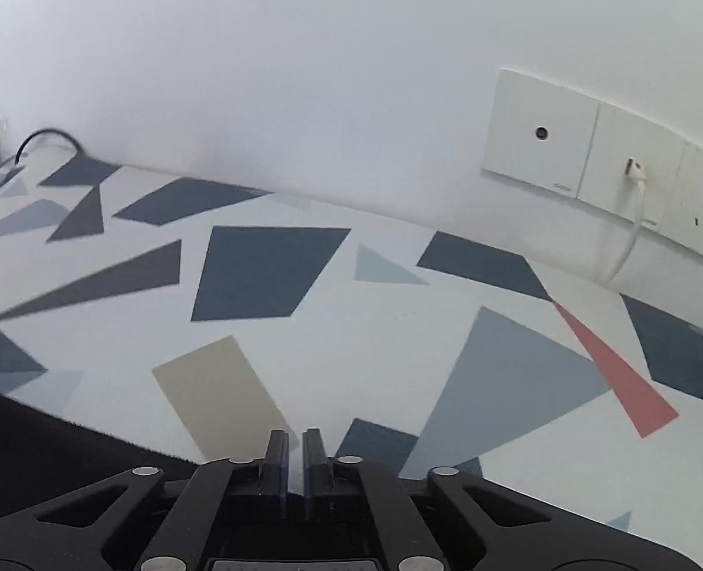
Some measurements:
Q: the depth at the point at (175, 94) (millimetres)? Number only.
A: 412
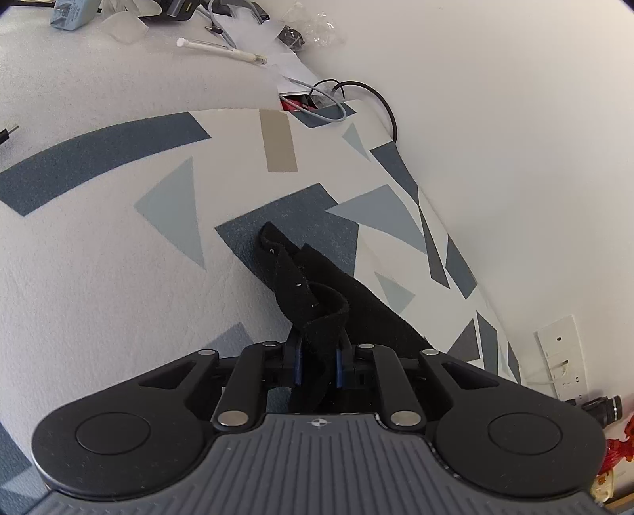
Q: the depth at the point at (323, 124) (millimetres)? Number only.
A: 338
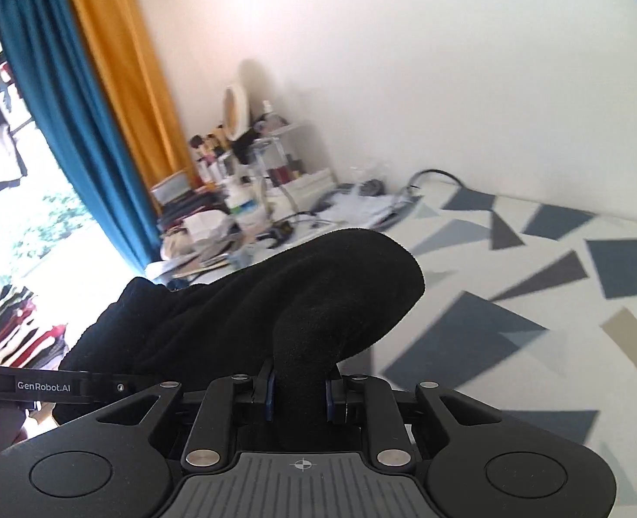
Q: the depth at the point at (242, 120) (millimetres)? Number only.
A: 990
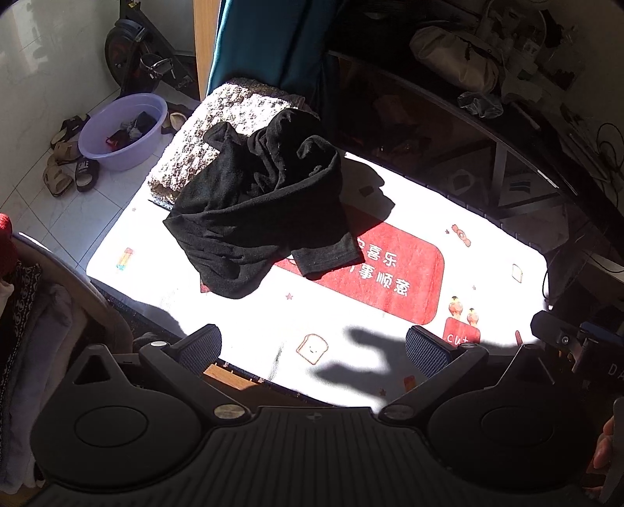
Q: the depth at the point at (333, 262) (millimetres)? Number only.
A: 500
